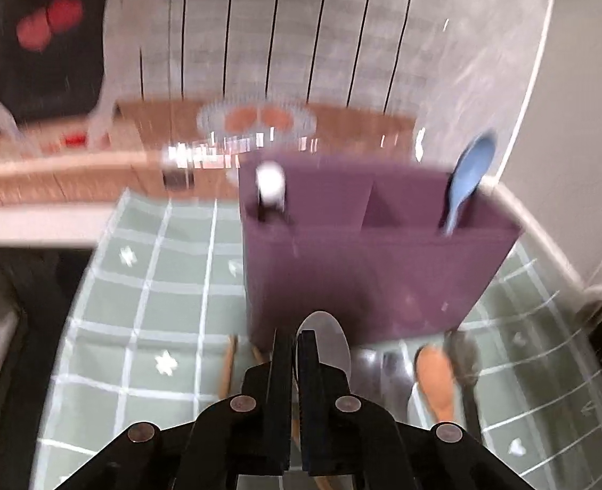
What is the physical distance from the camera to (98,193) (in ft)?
1.019

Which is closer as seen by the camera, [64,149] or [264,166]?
[264,166]

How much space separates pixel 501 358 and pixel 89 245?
388 millimetres

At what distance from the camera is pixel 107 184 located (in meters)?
0.307

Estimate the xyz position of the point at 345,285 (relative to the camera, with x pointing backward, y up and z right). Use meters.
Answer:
(-0.183, -0.023, 0.025)

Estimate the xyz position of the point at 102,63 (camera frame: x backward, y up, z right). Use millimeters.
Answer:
(-235, 175, -187)

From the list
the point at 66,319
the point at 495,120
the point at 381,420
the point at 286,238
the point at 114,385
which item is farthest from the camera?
the point at 495,120

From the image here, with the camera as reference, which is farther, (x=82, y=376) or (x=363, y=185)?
(x=363, y=185)

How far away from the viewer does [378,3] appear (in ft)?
0.775

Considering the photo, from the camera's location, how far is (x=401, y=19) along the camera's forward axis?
24.7cm

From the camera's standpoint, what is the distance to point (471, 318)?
265 mm

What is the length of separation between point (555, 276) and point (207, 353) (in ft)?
1.108

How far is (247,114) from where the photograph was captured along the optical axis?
29.8 centimetres

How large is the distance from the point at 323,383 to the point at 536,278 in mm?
312

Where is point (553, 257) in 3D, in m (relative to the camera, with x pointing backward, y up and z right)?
(-0.273, -0.012, 0.269)

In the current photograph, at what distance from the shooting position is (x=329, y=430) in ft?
0.237

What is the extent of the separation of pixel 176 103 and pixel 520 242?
39.6 cm

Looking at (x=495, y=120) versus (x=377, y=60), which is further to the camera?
(x=495, y=120)

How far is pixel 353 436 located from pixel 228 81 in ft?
0.972

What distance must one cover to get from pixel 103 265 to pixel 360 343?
21.8cm

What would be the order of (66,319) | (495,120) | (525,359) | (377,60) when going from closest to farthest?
(66,319) < (525,359) < (377,60) < (495,120)

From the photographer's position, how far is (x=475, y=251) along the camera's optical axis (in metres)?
0.191

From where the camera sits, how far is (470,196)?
24.1cm
